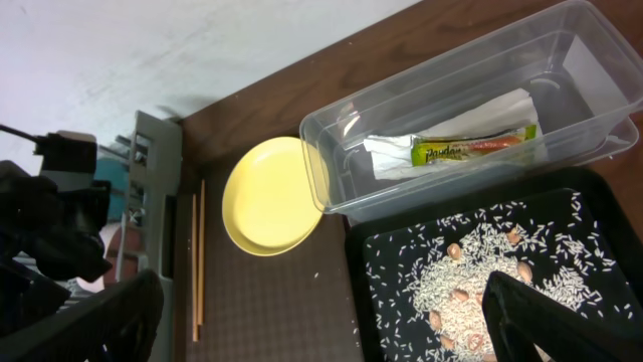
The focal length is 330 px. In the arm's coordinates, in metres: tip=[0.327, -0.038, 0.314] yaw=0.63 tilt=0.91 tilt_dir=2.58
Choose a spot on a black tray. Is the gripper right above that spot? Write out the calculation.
Black tray: pixel (577, 179)
Spot straight below the gripper: (444, 311)
Gap right in the image: about 0.151 m
Gap up in the image: about 0.127 m
Image right, in the arm's axes = (cos(yaw), sin(yaw)) = (cos(0.63), sin(0.63)) = (0.808, 0.589)
Image up, in the arm's axes = (-sin(yaw), cos(yaw)) = (-0.589, 0.808)
Move = gap right * image right + gap up * image up = 0.151 * (0.808, 0.589) + 0.127 * (-0.589, 0.808) = (0.047, 0.192) m
Target = tip + move = (0.327, -0.038) + (0.047, 0.192) = (0.374, 0.154) m
Length of the move = sqrt(0.047^2 + 0.192^2) = 0.198 m
Lined up (within 0.02 m)? 0.198 >= 0.02, so no
